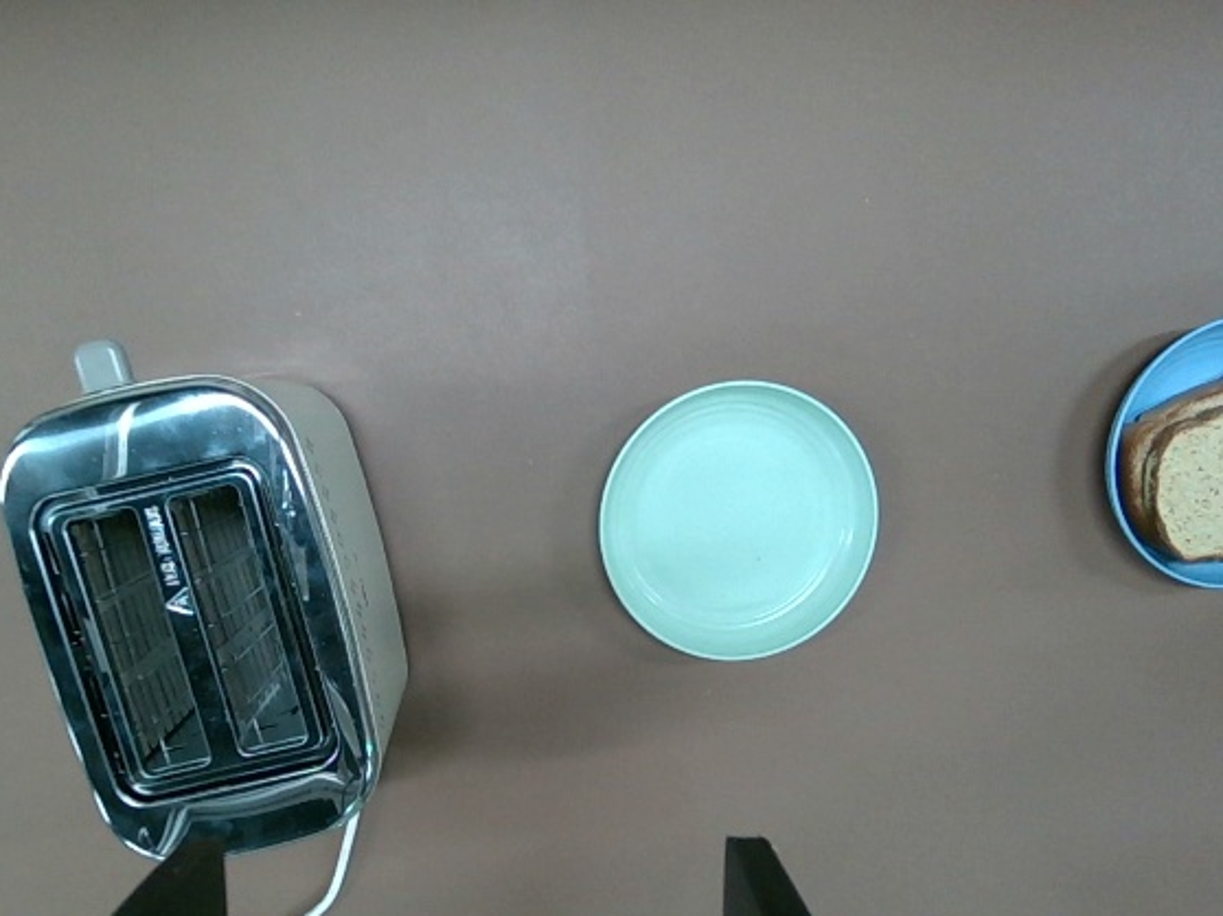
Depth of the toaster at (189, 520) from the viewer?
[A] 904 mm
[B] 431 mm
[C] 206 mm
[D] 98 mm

[B]

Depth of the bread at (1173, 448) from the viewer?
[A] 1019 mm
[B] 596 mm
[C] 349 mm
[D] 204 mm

[B]

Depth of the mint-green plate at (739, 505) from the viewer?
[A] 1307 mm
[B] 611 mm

[B]

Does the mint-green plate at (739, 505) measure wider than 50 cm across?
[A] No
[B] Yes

[A]

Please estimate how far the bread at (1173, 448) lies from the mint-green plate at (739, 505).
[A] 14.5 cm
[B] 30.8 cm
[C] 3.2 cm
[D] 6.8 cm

[B]

